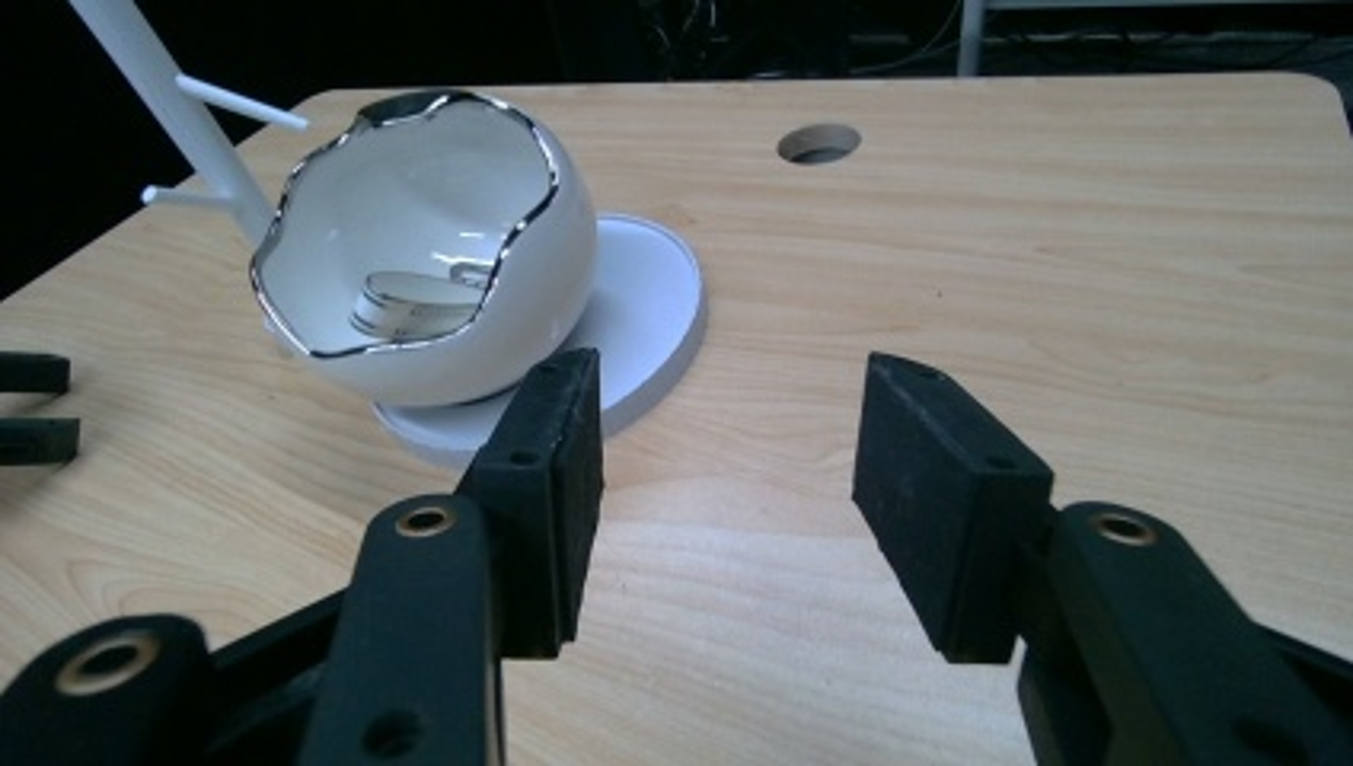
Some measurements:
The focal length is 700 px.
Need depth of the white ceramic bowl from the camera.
32.8 centimeters

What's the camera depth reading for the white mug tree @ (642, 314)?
31.8 centimeters

